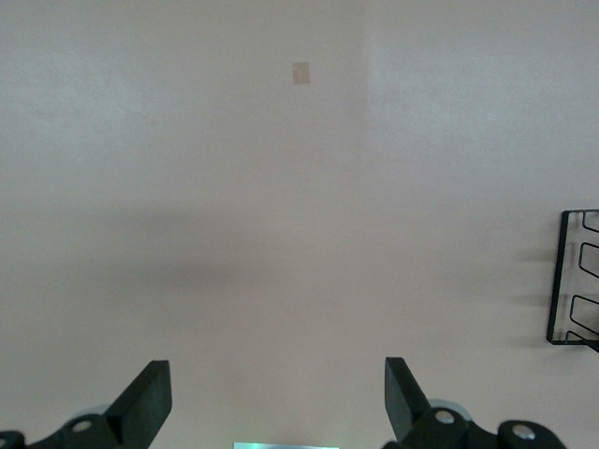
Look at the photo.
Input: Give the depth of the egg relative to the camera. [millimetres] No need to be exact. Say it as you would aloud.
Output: No egg in this image.
Input: Point to the holder.
Output: (573, 282)
Input: From the camera, how far is the spot at pixel (536, 206) (millimetres)? No need to be exact. Say it as you would aloud.
Output: Five hundred sixty millimetres.
